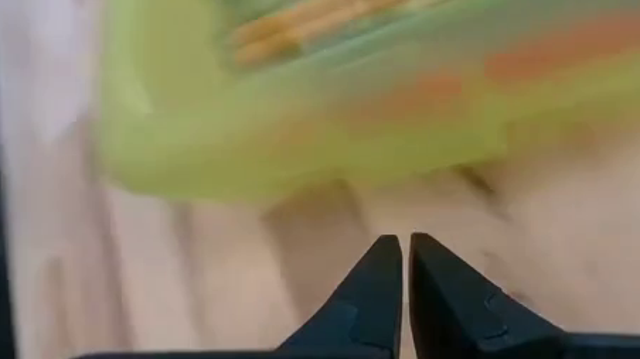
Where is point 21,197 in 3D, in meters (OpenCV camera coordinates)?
(-0.183, 0.011, 0.297)

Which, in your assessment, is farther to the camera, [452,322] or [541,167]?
[541,167]

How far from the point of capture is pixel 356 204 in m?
0.161

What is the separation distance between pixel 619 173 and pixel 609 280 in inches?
1.13

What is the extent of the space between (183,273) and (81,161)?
0.354 ft

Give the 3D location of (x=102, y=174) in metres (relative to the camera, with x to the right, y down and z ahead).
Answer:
(-0.114, -0.003, 0.251)

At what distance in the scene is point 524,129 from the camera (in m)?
0.131

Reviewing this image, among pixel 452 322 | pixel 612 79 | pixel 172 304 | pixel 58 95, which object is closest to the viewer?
pixel 452 322

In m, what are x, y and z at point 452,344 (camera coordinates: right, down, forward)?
(0.019, 0.023, 0.064)

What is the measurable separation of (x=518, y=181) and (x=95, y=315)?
209mm

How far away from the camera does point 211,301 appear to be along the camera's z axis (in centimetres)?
19.3

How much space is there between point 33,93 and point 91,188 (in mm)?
104

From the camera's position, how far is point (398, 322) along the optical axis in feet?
0.222

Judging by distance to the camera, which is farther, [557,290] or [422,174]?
[422,174]

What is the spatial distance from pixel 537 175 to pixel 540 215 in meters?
0.012

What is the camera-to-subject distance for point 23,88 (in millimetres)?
320

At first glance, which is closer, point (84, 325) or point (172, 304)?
point (172, 304)

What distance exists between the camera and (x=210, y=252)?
198 mm

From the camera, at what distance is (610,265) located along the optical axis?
0.376ft

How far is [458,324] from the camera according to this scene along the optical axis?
6.2 cm

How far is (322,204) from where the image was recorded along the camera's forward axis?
169mm

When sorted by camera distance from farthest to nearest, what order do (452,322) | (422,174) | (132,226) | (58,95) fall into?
1. (58,95)
2. (132,226)
3. (422,174)
4. (452,322)
